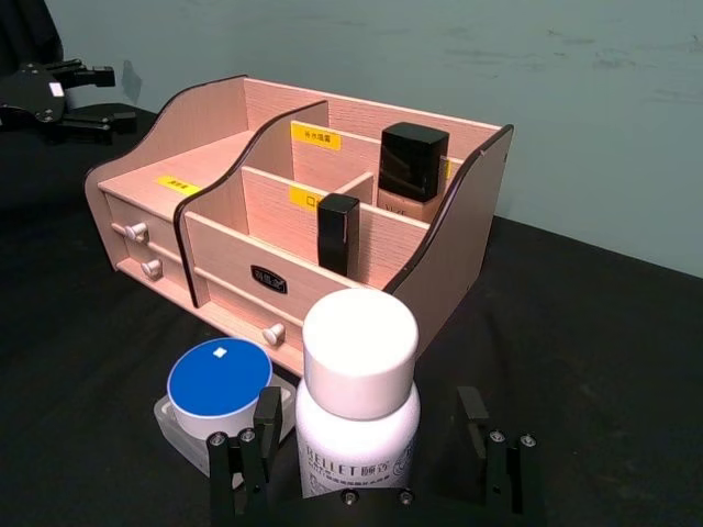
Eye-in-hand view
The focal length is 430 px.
Depth estimate for the spot at pixel (575, 152), please. (Unit: centimetres) -> Looks like 42.0 cm.
I'm checking: the bottle at (357, 384) further than 9 cm from the camera? Answer yes or no. -> Yes
Distance from camera to the spot at pixel (144, 90): does it exceed 200 cm? Answer yes or no. -> No
